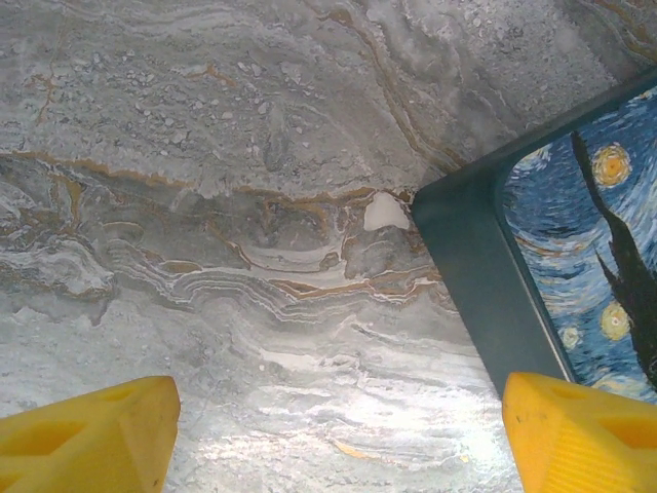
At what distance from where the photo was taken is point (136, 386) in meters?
0.084

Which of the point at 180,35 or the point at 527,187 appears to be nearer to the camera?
the point at 527,187

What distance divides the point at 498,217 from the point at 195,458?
6.39 inches

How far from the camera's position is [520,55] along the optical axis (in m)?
0.195

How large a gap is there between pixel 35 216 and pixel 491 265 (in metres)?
0.179

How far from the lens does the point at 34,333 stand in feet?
0.545

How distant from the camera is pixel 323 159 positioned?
0.182m

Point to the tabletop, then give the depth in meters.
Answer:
[237,309], 0.178 meters

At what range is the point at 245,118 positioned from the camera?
17.6 cm

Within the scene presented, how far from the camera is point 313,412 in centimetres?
18.5

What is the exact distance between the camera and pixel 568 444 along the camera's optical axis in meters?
0.068

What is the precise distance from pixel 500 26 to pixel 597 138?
0.346ft

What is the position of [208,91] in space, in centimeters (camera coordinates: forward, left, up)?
(17.3, 5.4, 6.7)

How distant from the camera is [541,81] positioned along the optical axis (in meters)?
0.197

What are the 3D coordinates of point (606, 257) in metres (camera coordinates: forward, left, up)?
(0.120, -0.082, -0.003)

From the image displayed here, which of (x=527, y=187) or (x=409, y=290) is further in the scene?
(x=409, y=290)

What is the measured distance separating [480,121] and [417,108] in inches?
1.28
